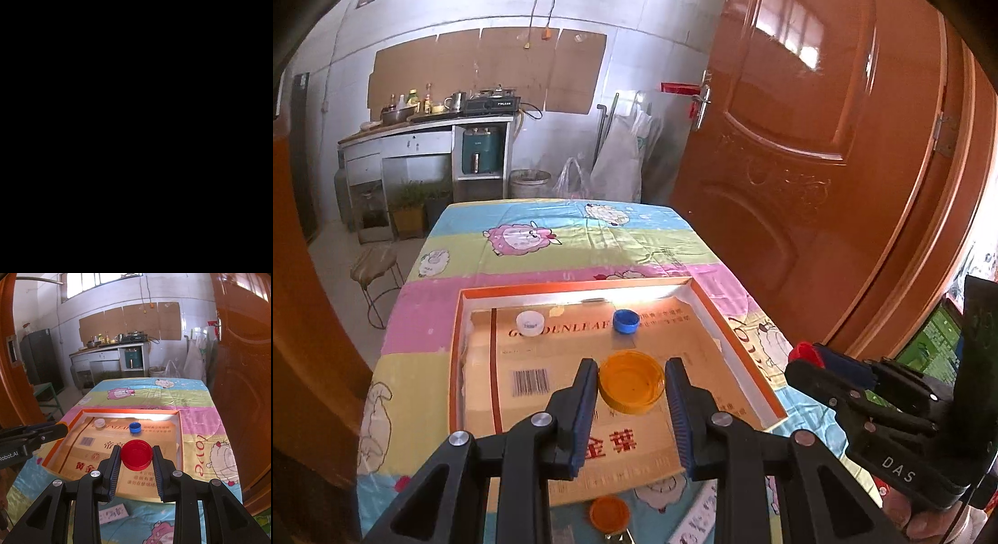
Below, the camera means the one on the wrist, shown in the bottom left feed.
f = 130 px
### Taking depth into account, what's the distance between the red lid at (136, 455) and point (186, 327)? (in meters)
about 2.13 m

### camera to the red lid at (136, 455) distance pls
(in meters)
about 0.11 m

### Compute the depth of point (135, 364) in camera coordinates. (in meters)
about 1.76 m

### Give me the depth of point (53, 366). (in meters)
about 2.27 m

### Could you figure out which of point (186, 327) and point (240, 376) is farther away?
point (186, 327)

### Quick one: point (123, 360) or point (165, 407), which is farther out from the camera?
point (123, 360)

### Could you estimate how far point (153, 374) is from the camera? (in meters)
about 1.80 m

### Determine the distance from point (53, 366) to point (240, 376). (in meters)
about 3.01 m

